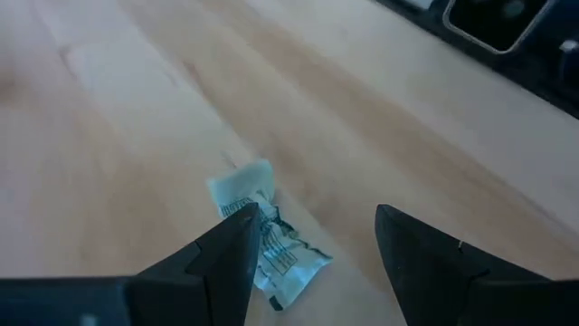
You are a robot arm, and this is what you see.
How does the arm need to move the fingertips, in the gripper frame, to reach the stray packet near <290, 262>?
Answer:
Left by 1.0cm, down by 1.5cm, back by 0.6cm.
